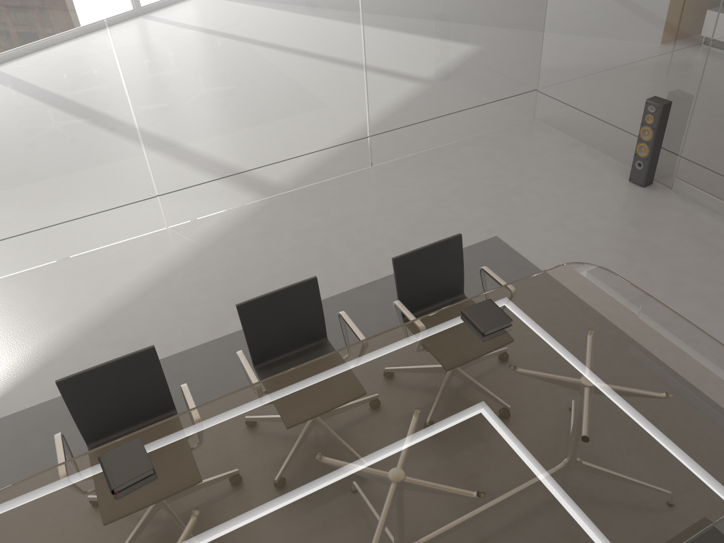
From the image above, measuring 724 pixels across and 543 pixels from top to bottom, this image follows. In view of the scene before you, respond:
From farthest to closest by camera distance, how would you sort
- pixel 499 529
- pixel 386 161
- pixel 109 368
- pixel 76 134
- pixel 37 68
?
pixel 386 161 → pixel 76 134 → pixel 37 68 → pixel 109 368 → pixel 499 529

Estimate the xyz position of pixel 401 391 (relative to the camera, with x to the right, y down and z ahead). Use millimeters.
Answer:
(161, 493, 2577)

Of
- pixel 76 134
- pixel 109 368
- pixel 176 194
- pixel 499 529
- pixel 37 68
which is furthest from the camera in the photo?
pixel 176 194

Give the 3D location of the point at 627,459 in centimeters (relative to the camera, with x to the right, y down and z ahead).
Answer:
(95, 68, 225)

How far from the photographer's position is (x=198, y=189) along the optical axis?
505 cm

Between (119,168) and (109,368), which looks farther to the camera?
(119,168)

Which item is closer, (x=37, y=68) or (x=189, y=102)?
(x=37, y=68)

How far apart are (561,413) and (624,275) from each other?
212 cm

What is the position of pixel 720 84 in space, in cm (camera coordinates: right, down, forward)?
(251, -131, 440)

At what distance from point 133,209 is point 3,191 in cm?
88

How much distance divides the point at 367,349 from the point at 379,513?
0.80 m

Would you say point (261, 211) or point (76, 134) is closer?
point (76, 134)

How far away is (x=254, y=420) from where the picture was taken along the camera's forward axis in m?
2.51

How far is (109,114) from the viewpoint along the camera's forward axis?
444 cm

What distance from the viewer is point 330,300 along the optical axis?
4.22 m

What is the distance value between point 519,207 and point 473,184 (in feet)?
1.70

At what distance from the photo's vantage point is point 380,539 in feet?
6.78

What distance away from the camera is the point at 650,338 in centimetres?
273

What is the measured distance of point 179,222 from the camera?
512cm

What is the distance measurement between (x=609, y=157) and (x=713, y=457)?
385 centimetres

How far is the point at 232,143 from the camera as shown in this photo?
4.98 metres

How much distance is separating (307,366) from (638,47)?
3915 mm

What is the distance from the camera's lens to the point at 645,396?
2474 millimetres
